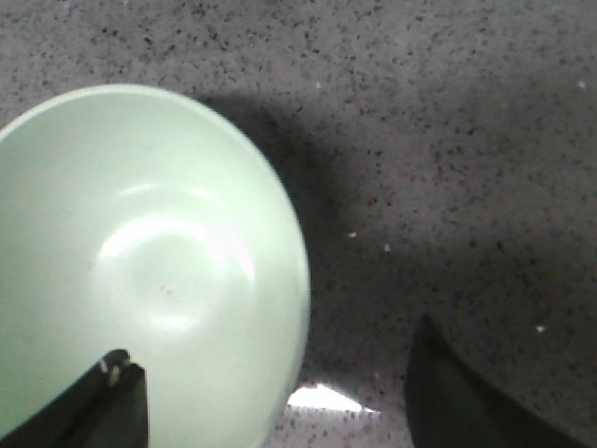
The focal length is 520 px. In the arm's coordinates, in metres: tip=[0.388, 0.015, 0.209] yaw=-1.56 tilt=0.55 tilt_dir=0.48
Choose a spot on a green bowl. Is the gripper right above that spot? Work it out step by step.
Green bowl: pixel (120, 219)
Spot straight below the gripper: (336, 349)
Gap right in the picture ~ -0.088 m
Gap up in the picture ~ 0.055 m
Picture right, in the arm's axes = (cos(yaw), sin(yaw)) = (cos(-1.56), sin(-1.56)) = (0.011, -1.000)
Picture up, in the arm's axes = (-sin(yaw), cos(yaw)) = (1.000, 0.011)
Move = gap right * picture right + gap up * picture up = -0.088 * (0.011, -1.000) + 0.055 * (1.000, 0.011) = (0.054, 0.089) m
New position = tip + move = (0.388, 0.015) + (0.054, 0.089) = (0.442, 0.104) m
Distance to move = sqrt(0.054**2 + 0.089**2) = 0.104 m
Lined up (within 0.02 m)? 0.104 >= 0.02, so no
